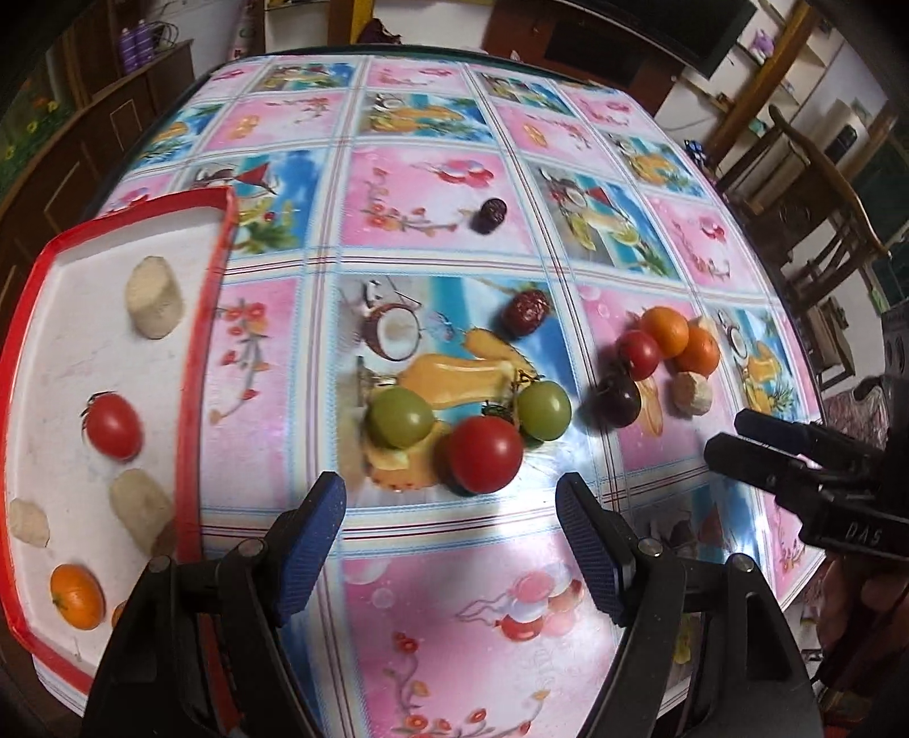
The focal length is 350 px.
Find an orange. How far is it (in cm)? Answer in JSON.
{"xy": [664, 324], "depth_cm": 18.0}
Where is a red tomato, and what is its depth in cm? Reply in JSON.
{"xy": [484, 444], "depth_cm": 13.2}
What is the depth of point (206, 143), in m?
0.207
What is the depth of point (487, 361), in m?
0.177
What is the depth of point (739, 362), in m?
0.226
